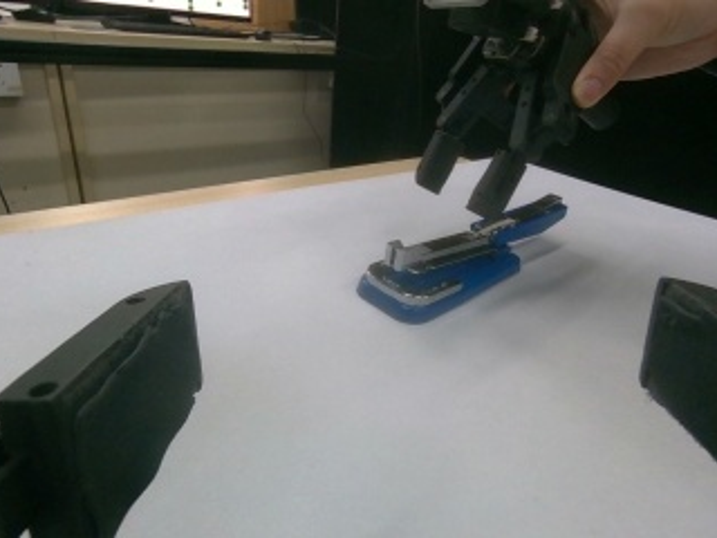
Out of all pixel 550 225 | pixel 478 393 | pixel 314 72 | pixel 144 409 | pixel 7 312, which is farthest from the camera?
pixel 314 72

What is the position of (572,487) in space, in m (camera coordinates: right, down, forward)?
(0.090, 0.092, 0.200)

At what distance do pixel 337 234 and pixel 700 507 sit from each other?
29.3cm

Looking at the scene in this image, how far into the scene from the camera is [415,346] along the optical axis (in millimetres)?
280

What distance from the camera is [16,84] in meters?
0.996

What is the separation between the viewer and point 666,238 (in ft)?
1.560

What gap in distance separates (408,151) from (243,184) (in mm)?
589

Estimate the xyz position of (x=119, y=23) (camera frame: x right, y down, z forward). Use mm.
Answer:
(-554, -570, 1139)

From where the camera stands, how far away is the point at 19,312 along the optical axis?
27.4 cm

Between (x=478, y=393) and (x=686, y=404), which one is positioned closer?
(x=686, y=404)

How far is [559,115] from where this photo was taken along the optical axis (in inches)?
10.35

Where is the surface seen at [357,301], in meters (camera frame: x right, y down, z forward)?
(0.000, 0.021, 0.317)

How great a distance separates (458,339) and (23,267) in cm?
27.7

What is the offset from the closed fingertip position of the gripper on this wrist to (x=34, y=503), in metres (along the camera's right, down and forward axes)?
(-0.052, 0.021, -0.054)

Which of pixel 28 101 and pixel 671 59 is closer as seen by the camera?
pixel 671 59

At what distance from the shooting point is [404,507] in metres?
0.186

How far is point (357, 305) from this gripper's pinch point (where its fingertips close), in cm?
20.0

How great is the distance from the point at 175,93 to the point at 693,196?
109.1 cm

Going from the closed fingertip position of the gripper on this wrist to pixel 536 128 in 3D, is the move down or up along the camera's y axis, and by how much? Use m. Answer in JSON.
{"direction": "up", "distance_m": 0.086}

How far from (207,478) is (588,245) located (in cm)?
38.1

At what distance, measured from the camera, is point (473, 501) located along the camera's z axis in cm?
19.1

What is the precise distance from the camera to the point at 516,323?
311 millimetres

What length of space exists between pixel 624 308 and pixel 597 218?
0.196m

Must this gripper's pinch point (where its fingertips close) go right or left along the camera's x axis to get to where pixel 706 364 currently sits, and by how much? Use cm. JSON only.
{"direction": "right", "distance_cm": 4.4}

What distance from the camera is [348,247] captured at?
386 mm

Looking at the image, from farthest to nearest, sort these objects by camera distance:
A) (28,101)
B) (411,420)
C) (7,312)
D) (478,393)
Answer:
(28,101)
(7,312)
(478,393)
(411,420)

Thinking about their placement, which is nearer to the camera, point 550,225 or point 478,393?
point 478,393
